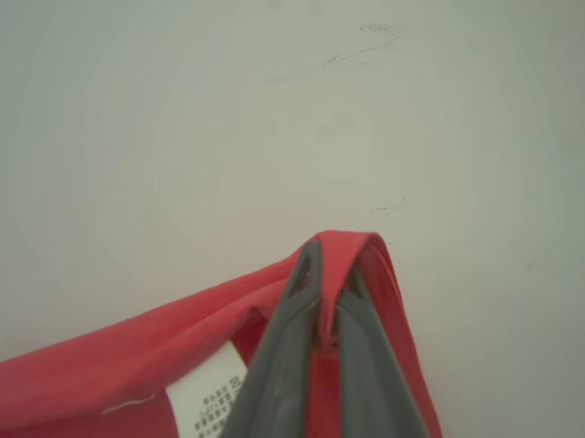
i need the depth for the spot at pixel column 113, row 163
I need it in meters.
0.262 meters
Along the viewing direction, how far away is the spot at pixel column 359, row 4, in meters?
0.228 meters
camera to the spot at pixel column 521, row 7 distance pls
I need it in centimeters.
19.6 centimeters
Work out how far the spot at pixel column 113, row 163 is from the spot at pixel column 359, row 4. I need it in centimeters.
21.7 centimeters
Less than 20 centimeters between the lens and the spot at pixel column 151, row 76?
Nope
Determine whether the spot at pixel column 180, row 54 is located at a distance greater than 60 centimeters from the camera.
Nope
